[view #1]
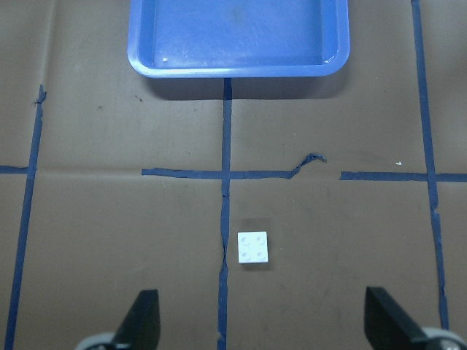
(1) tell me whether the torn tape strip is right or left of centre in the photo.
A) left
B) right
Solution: A
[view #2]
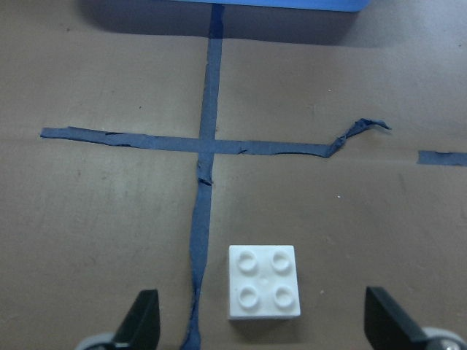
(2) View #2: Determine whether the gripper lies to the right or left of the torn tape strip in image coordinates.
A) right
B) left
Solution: B
